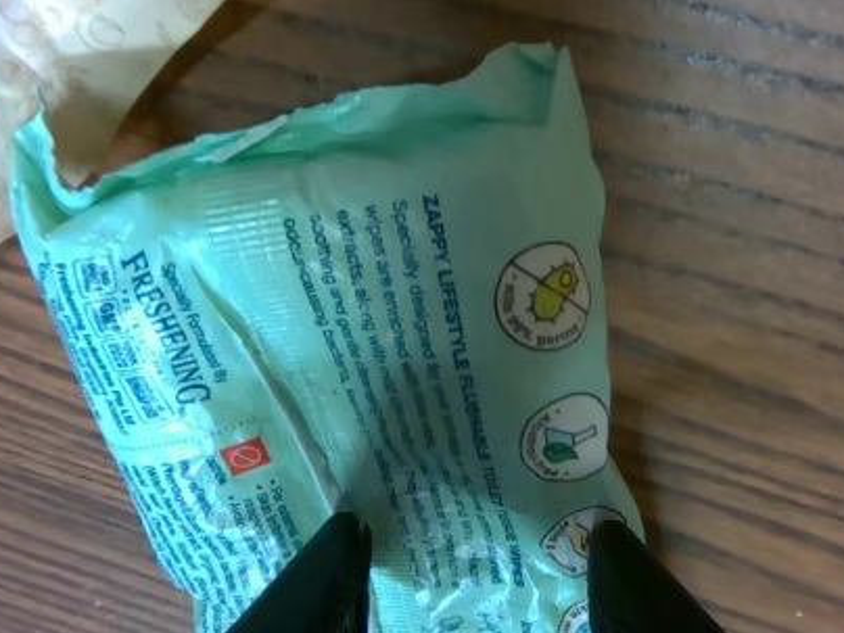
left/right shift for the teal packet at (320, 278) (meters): left by 0.020
